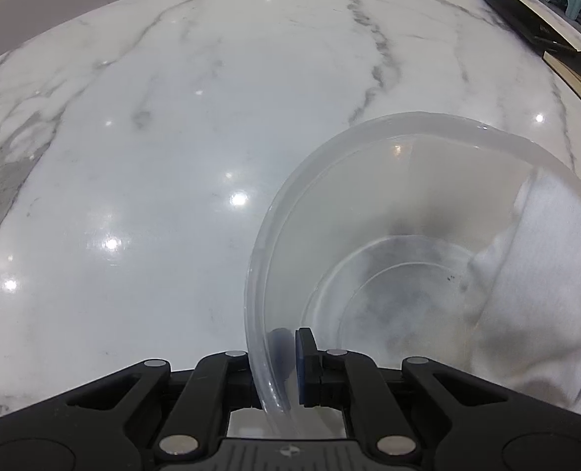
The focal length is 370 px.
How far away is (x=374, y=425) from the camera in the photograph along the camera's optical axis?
0.063 meters

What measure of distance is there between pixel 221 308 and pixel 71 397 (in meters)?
0.108

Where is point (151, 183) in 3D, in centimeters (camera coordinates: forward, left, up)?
(21.4, 8.4, 3.2)

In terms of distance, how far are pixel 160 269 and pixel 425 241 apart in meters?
0.141

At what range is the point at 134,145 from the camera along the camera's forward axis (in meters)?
0.230

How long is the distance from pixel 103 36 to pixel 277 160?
26.8 centimetres

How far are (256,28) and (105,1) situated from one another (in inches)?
44.74

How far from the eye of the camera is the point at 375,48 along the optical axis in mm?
288

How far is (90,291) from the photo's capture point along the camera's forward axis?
0.587ft

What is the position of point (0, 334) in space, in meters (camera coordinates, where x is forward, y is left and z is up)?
(0.164, 0.172, -0.056)

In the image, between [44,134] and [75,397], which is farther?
[44,134]

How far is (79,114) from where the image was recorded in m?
0.251

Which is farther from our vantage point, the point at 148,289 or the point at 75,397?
the point at 148,289

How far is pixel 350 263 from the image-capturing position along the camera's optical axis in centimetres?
18.3

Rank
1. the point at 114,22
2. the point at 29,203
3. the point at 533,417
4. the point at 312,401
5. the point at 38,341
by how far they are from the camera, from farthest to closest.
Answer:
the point at 114,22 > the point at 29,203 > the point at 38,341 > the point at 312,401 > the point at 533,417

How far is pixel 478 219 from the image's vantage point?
0.180 m

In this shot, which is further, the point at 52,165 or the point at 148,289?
the point at 52,165

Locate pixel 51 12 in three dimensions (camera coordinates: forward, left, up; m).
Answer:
(0.922, 0.833, 0.799)

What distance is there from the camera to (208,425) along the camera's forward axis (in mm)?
64

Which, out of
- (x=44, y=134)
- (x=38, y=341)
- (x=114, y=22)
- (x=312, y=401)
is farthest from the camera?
(x=114, y=22)

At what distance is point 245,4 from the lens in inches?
13.01

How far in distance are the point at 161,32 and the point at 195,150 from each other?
0.178m

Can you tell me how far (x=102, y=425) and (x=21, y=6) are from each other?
1.454 m
